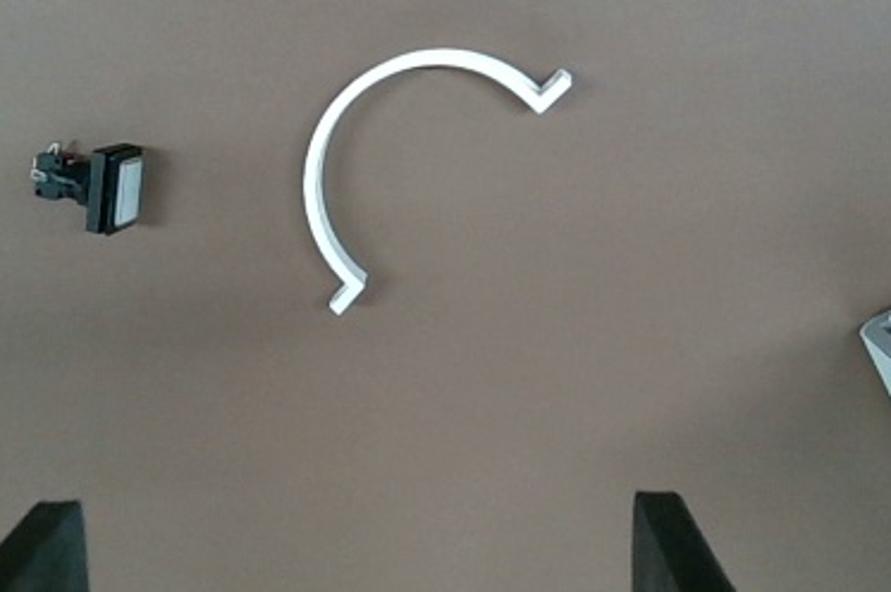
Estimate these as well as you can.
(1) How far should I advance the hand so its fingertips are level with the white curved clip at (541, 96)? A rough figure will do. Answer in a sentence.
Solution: That'd be 38 centimeters.
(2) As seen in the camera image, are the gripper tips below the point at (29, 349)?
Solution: Yes.
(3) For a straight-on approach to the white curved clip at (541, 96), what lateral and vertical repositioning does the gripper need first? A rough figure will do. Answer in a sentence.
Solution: You'd go 8 centimeters right and 7 centimeters up.
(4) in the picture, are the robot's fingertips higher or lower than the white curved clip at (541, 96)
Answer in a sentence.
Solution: The robot's fingertips are lower in the picture.
